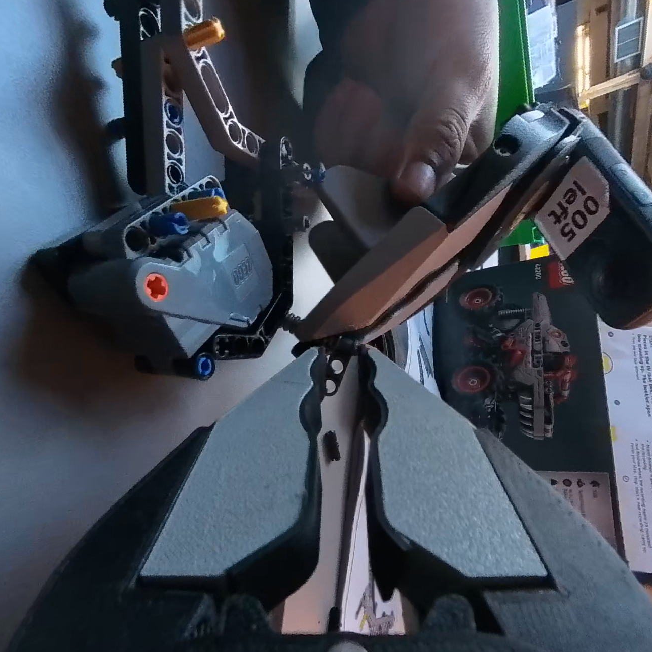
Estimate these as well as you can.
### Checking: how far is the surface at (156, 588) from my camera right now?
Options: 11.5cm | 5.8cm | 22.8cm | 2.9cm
5.8cm

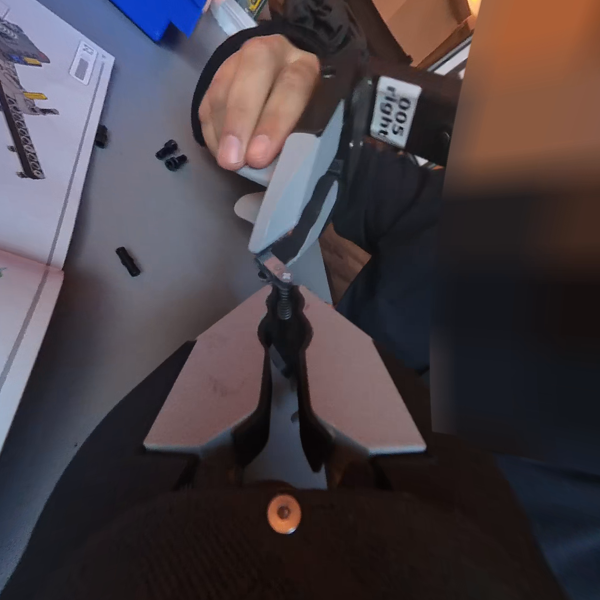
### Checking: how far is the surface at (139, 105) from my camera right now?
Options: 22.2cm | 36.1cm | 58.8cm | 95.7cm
22.2cm

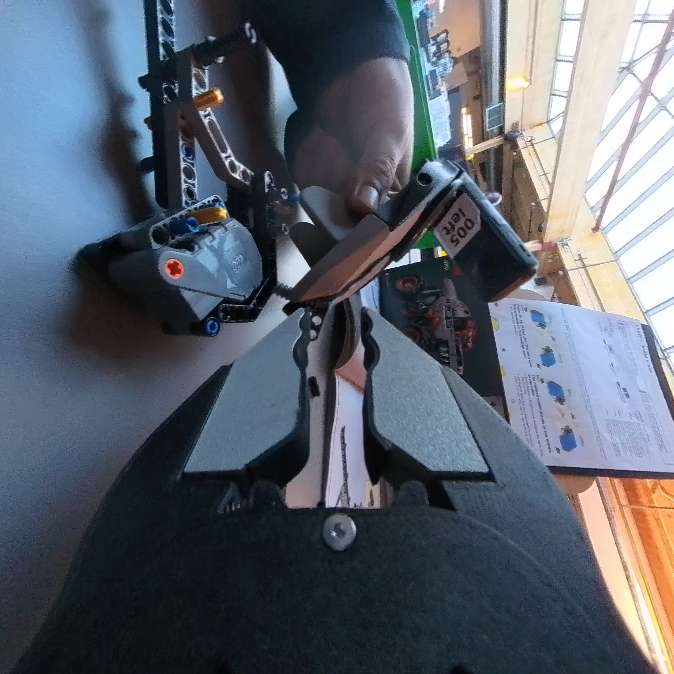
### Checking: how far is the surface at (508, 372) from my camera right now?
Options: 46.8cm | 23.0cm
46.8cm

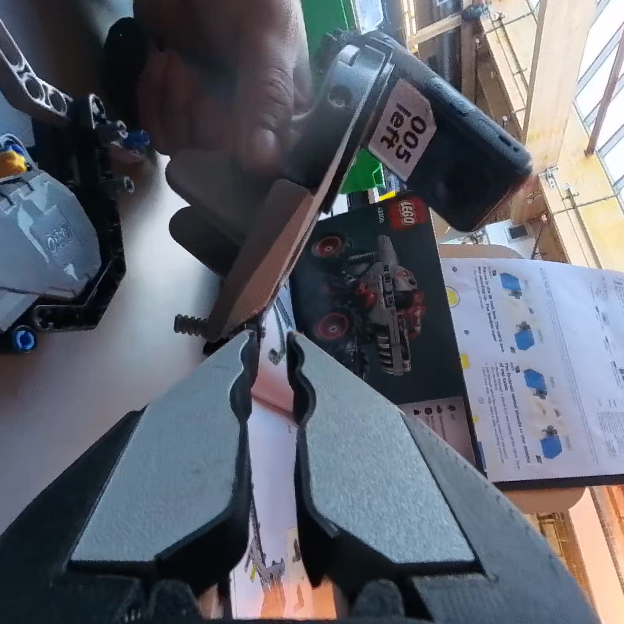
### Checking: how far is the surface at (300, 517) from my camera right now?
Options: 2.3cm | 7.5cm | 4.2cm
7.5cm

